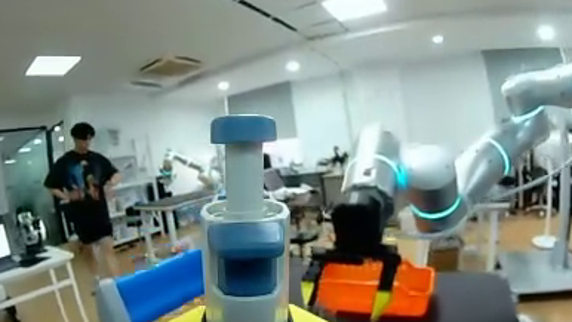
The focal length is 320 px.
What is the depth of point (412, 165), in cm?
49.0
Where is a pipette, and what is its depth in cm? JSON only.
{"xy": [246, 310], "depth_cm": 8.8}
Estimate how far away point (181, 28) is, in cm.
303.5
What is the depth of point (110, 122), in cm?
473.9
